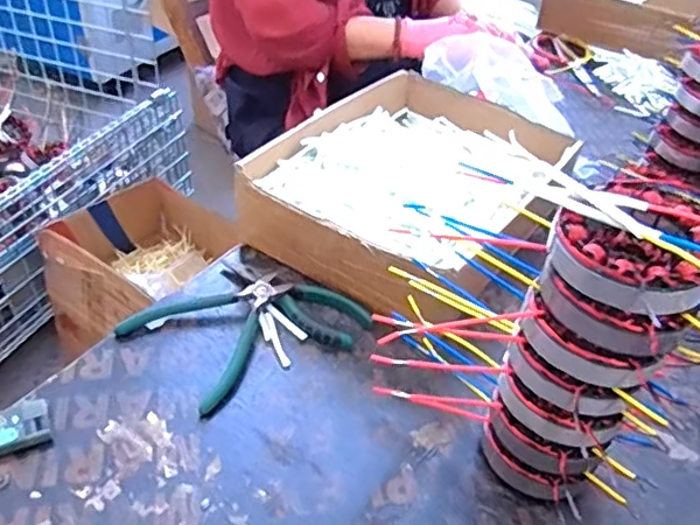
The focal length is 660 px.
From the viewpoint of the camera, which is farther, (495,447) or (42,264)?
(42,264)

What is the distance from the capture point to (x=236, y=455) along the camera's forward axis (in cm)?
48.7

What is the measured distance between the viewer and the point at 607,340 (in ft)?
1.189

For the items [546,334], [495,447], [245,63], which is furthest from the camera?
[245,63]

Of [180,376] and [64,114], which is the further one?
[64,114]

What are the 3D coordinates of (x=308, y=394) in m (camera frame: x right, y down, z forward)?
(-0.034, 0.108, 0.535)

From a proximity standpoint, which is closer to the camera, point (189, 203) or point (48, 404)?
point (48, 404)

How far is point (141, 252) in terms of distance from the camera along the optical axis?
3.993ft

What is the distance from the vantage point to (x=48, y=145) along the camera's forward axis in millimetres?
1511

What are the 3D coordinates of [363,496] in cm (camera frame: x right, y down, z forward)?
(1.0, 16.7, 46.9)

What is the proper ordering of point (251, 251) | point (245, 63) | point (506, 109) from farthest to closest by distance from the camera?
point (245, 63), point (506, 109), point (251, 251)

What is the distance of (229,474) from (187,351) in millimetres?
125

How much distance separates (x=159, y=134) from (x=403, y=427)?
1.003 metres

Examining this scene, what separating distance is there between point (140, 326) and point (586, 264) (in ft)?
1.261

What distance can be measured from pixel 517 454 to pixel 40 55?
1.357m

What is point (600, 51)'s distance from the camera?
1104 mm

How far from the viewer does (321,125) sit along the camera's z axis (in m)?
0.703

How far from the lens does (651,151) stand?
2.515 feet

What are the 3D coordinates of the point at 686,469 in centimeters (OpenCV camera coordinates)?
(26.1, 16.1, 51.0)

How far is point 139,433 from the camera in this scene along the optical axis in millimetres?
493

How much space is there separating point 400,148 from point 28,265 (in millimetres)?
718

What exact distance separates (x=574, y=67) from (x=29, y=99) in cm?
116.1

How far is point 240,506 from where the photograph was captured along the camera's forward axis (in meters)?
0.457
